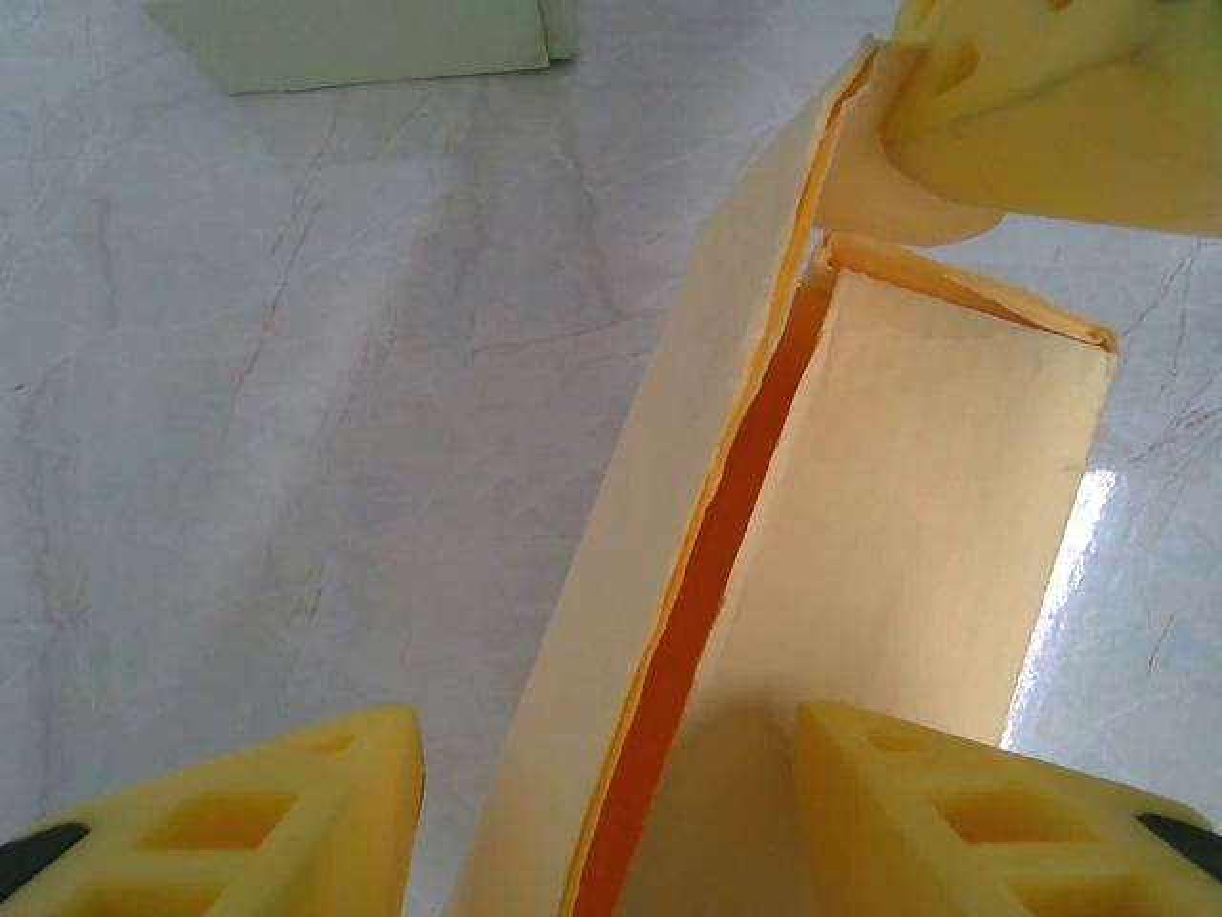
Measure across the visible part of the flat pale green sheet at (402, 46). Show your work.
True span ≈ 10.8 cm
Edges: (180, 46), (575, 46)
Span in the image = 575 − 180 = 395 px
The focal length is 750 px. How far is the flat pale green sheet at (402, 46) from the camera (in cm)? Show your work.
Distance = focal length × true span ÷ span in the image = 750 × 10.8 ÷ 395 = 20.5 cm
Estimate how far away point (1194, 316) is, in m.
0.20
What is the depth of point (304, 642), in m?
0.20
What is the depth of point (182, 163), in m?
0.22
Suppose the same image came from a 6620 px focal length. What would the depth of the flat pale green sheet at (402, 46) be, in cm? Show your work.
Distance = focal length × true span ÷ span in the image = 6620 × 10.8 ÷ 395 = 181.0 cm
